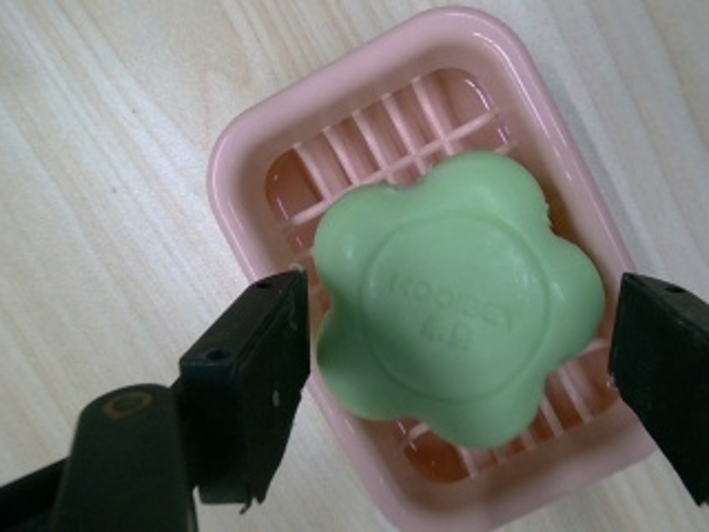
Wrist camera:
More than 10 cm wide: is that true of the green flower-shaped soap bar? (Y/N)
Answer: N
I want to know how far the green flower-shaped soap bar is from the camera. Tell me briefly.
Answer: Approximately 9.5 cm.
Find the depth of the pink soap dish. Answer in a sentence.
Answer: It's roughly 12.4 cm from the lens.
